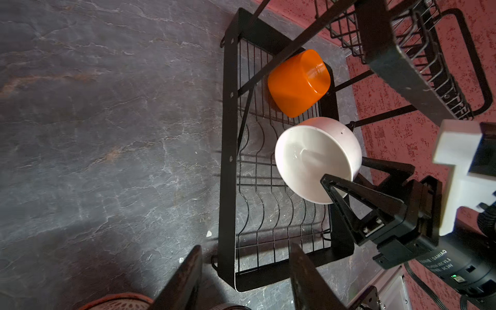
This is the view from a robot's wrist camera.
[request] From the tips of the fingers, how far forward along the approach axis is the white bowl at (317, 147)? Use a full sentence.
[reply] Looking down the gripper's axis, the fingertips are behind the white bowl at (317, 147) by 166 mm.
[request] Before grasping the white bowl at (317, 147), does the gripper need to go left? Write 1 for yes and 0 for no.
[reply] 0
